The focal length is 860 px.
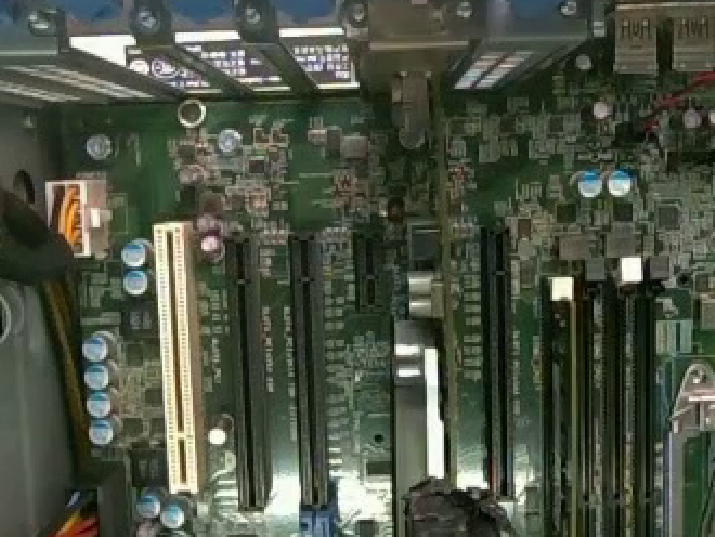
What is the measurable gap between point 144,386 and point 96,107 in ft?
0.300

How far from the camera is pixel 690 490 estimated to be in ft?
0.921

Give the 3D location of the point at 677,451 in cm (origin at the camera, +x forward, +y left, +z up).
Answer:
(28.0, -10.7, -6.1)

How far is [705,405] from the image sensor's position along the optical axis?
27.5 centimetres

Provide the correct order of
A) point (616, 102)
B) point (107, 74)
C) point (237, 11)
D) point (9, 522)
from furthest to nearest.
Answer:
point (616, 102) → point (9, 522) → point (107, 74) → point (237, 11)

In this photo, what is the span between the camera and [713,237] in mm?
269

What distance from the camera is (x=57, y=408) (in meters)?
0.279

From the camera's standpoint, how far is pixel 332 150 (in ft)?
0.895

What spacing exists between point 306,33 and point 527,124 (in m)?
0.122

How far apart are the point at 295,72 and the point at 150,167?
0.078 meters

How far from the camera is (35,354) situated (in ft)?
0.875

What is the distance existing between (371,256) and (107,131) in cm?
9.3

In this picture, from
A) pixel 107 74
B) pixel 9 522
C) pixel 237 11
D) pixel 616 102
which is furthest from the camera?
pixel 616 102

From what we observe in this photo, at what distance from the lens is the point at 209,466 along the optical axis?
0.283 m

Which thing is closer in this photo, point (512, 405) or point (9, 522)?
point (9, 522)

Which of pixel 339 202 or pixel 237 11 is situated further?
pixel 339 202

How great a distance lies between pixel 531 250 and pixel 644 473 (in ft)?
0.277

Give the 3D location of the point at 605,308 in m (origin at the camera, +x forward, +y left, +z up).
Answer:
(0.273, -0.081, -0.013)

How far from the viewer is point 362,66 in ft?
0.672

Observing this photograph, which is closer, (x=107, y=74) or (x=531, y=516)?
(x=107, y=74)

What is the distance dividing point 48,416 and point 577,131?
190 mm

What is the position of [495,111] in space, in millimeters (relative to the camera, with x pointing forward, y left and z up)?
(271, -44, 50)

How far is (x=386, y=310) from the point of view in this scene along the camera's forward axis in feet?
0.913
